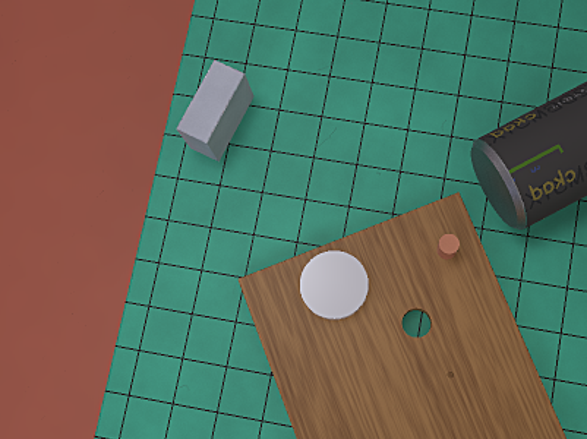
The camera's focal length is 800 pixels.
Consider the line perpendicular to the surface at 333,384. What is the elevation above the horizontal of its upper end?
approximately 90 degrees
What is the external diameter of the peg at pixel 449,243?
approximately 15 millimeters
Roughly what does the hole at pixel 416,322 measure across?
approximately 22 millimeters
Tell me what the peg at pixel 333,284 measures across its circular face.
approximately 51 millimeters
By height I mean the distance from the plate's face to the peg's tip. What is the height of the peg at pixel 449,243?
approximately 23 millimeters
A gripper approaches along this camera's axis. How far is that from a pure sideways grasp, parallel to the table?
approximately 75 degrees
